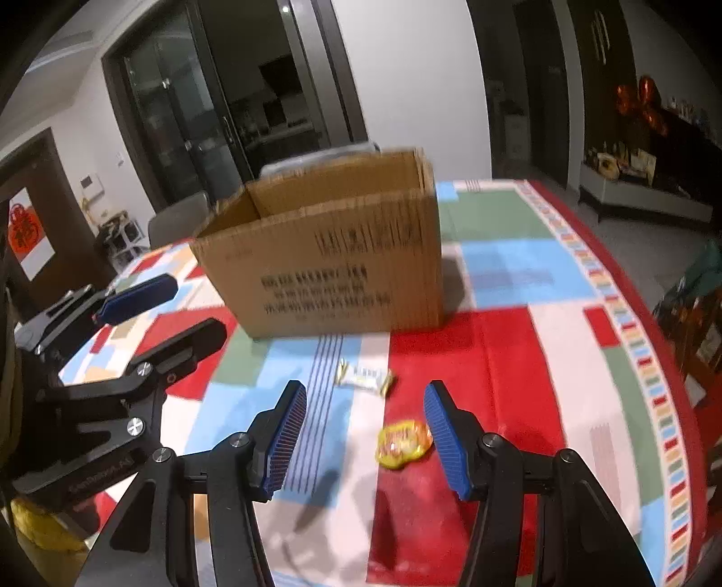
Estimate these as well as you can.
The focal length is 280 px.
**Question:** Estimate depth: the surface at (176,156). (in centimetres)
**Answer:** 131.0

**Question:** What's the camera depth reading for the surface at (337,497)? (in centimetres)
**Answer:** 18.2

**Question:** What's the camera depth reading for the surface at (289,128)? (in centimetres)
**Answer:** 273.8

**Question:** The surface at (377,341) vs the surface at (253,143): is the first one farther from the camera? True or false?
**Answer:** False

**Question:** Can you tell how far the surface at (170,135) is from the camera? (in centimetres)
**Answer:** 119.7

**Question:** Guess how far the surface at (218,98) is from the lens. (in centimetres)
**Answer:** 104.5

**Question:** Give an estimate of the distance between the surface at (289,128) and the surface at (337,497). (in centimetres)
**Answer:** 358.0

